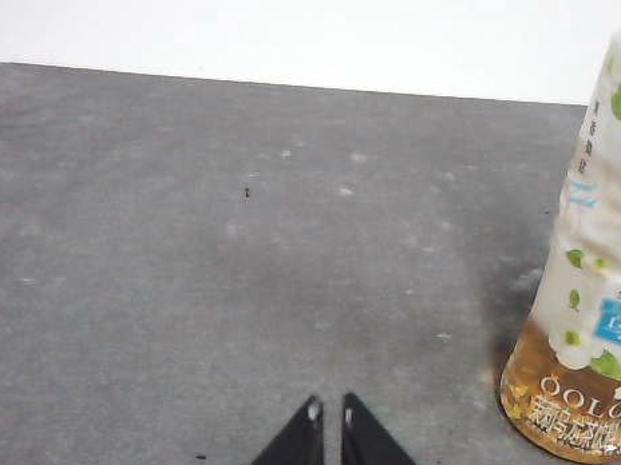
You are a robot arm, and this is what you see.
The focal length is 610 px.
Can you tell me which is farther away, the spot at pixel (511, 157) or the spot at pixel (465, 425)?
spot at pixel (511, 157)
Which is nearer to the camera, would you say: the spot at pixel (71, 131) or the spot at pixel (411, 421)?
spot at pixel (411, 421)
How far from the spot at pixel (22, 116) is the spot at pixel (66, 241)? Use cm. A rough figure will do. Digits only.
23
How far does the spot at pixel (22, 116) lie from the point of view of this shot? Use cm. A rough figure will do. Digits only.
56
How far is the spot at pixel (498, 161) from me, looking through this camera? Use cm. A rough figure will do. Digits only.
56
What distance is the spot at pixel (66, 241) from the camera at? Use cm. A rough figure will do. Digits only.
38
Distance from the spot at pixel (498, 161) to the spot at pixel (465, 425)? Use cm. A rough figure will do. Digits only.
34
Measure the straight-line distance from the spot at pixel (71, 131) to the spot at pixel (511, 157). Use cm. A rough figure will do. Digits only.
39
